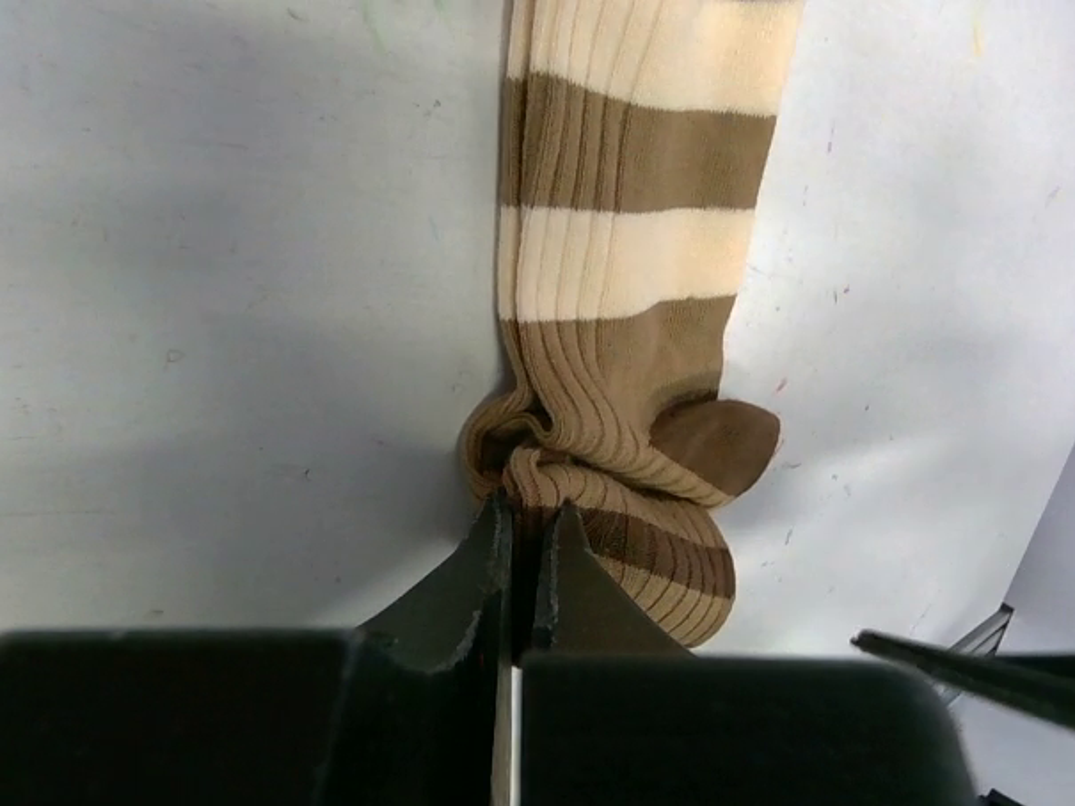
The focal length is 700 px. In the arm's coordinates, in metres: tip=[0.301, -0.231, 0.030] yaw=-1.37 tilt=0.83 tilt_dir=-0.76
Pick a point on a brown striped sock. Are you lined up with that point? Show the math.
Brown striped sock: at (642, 105)
Going straight down, the gripper lands at: (495, 485)
Gap right in the image ≈ 0.037 m
Gap up in the image ≈ 0.080 m
Image right, in the arm's axes = (cos(yaw), sin(yaw)) = (cos(-1.37), sin(-1.37)) = (0.199, -0.980)
Image up, in the arm's axes = (-sin(yaw), cos(yaw)) = (0.980, 0.199)
Move = gap right × image right + gap up × image up = 0.037 × (0.199, -0.980) + 0.080 × (0.980, 0.199) = (0.086, -0.020) m
Goal = tip + move = (0.301, -0.231) + (0.086, -0.020) = (0.387, -0.251) m
Distance to move = √(0.086² + (-0.020)²) = 0.088 m
Lined up (within 0.02 m)? 0.088 ≥ 0.02, so no
